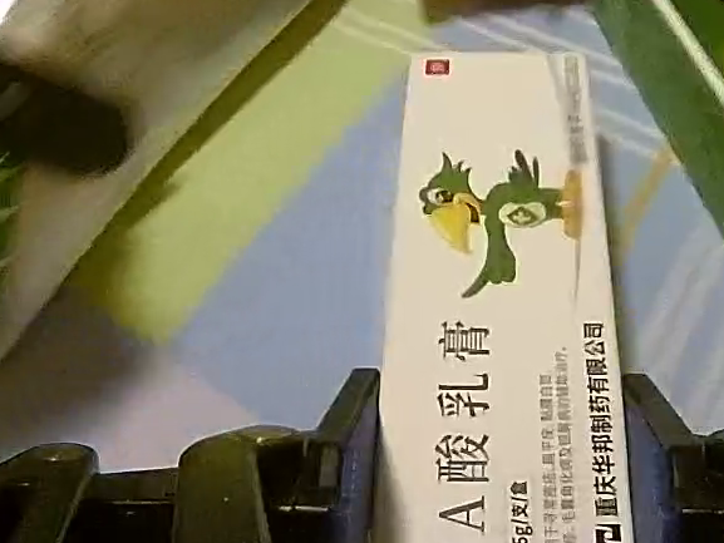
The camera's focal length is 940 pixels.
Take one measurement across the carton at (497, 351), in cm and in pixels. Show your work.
Actual size ≈ 3.3 cm
Edge pixels: (383, 351), (617, 351)
Size in the image = 617 - 383 = 234 px
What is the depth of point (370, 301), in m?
0.189
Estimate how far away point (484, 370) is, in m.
0.128
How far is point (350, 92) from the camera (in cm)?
22.7
